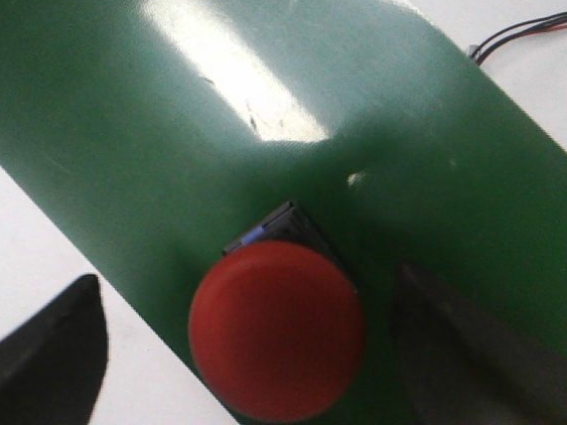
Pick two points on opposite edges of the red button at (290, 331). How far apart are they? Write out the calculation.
Actual size ≈ 3.9 cm
Edges: (189, 331), (365, 331)
Size in the image = 365 − 189 = 176 px
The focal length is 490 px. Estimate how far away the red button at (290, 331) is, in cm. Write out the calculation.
Distance = focal length × actual size ÷ size in the image = 490 × 3.9 ÷ 176 = 10.9 cm
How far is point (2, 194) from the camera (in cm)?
27.0
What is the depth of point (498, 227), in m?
0.169
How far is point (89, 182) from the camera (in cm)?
18.9
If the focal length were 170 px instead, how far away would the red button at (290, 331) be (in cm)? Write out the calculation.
Distance = focal length × actual size ÷ size in the image = 170 × 3.9 ÷ 176 = 3.8 cm
